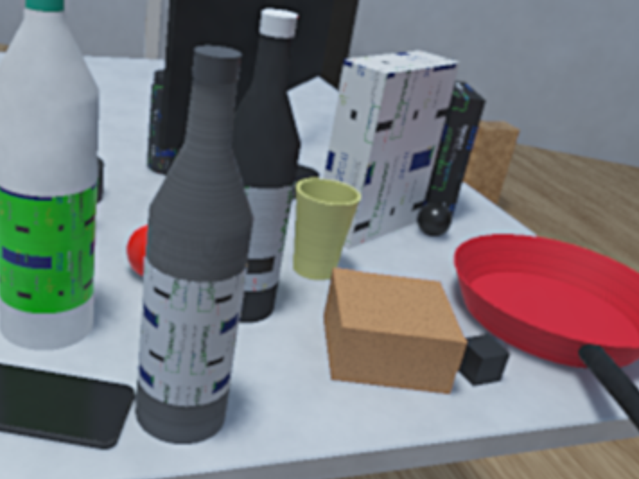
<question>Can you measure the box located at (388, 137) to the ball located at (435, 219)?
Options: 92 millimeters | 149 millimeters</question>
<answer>149 millimeters</answer>
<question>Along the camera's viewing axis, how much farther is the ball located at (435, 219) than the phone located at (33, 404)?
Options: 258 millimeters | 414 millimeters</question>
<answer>414 millimeters</answer>
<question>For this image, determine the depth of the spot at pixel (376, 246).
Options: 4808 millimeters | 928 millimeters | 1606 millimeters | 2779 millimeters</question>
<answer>928 millimeters</answer>
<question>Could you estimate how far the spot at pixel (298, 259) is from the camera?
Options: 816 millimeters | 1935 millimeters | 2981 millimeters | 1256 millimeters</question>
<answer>816 millimeters</answer>
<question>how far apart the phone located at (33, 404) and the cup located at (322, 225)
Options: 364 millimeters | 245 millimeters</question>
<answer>364 millimeters</answer>
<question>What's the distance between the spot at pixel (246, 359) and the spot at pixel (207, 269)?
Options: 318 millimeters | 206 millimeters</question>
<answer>206 millimeters</answer>
